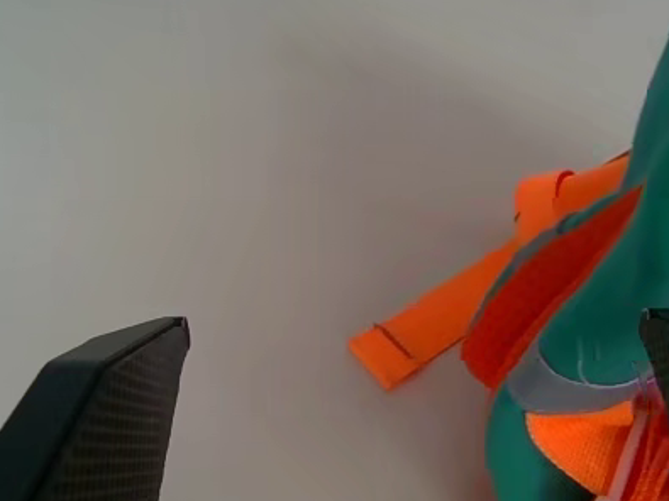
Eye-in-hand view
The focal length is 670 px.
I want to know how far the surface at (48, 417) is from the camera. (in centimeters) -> 6.7
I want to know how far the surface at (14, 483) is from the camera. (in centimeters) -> 6.0
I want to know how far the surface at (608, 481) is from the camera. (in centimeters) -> 12.6
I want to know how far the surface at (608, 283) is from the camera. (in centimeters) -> 10.4
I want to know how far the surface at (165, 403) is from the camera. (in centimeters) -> 9.3
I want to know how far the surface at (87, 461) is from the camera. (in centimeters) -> 6.7
